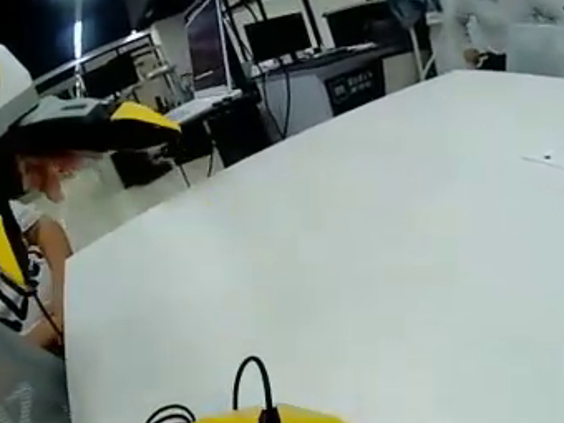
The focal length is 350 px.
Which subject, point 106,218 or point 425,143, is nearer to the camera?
point 425,143

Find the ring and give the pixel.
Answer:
(254,384)

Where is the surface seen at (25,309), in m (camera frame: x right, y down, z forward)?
(-0.552, 0.201, 0.592)

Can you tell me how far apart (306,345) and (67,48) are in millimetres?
5822

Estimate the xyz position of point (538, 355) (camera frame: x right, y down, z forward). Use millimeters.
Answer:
(164, 85, 164)

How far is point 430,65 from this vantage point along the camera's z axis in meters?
2.312

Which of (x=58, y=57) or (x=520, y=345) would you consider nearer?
(x=520, y=345)

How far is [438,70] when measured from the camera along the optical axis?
90.54 inches

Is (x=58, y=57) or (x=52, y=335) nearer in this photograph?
(x=52, y=335)

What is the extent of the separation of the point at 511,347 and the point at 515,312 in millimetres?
31

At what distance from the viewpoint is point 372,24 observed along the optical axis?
2.330 meters

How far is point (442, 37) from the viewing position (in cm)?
211.3

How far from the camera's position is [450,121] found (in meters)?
0.561

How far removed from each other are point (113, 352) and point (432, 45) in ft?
8.878

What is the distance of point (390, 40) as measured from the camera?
2301 millimetres

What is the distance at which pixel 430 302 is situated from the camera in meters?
0.238

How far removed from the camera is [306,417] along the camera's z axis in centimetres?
9.4

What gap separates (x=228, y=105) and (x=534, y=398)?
0.756 m
